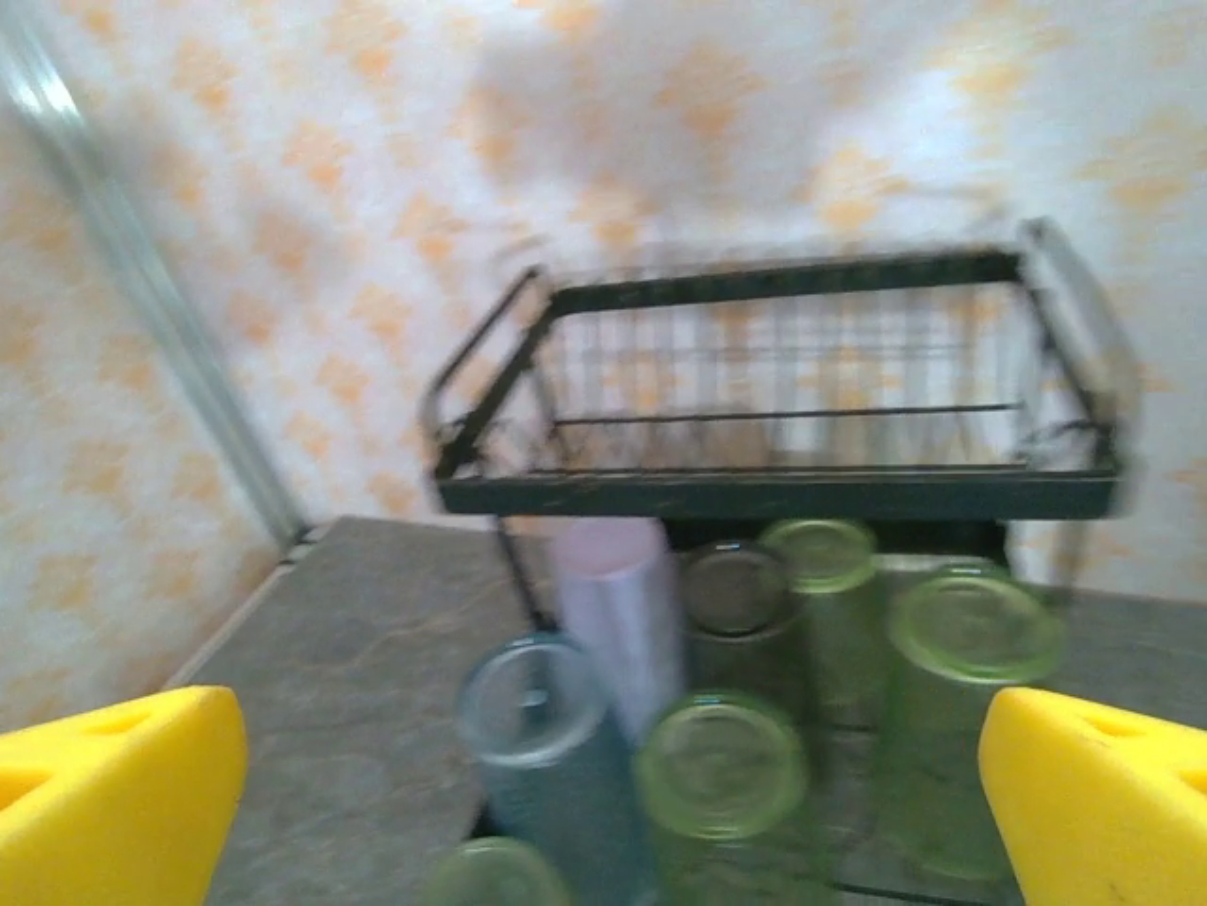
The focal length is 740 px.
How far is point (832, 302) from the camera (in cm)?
44.9
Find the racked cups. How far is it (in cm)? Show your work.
Location: (727, 774)
Opposite edges: (651, 822), (812, 788)
Size in the image = sqrt((812 - 651)**2 + (822 - 788)**2) = 165 px
Actual size ~ 6.0 cm
Depth = focal length * actual size / size in the image = 740 * 6.0 / 165 = 26.9 cm
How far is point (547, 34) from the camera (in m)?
0.417
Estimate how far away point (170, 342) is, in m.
0.652
